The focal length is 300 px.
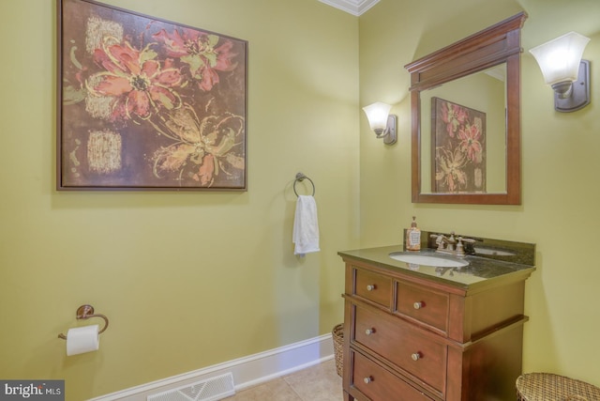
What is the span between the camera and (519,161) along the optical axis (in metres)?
1.48

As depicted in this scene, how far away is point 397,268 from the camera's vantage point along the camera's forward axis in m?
1.39

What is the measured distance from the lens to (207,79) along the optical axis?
1842 mm

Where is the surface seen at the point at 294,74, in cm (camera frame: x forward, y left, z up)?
(217, 4, 90)

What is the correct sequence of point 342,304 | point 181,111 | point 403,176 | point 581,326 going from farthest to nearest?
point 342,304, point 403,176, point 181,111, point 581,326

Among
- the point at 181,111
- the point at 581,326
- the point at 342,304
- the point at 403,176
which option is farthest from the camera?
the point at 342,304

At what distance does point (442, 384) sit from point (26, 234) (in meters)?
2.02

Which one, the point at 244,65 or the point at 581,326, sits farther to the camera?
the point at 244,65

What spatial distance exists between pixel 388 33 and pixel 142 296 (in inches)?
93.8

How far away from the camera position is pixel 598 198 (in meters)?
1.25

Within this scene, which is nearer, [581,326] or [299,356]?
[581,326]

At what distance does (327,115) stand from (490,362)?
179 centimetres

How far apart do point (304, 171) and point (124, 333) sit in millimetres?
1487

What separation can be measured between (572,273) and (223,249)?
1.79 m

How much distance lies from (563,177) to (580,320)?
0.62 meters

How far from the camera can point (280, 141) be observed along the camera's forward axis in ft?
6.94

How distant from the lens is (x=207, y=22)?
1861mm

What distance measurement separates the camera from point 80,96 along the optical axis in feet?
5.04

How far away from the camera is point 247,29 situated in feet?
6.52

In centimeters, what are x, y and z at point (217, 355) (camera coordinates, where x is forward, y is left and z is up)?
(193, 52, -99)

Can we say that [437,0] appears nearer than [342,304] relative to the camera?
Yes

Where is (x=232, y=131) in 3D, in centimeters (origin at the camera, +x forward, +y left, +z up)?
(192, 43, 44)

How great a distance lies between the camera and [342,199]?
240 cm
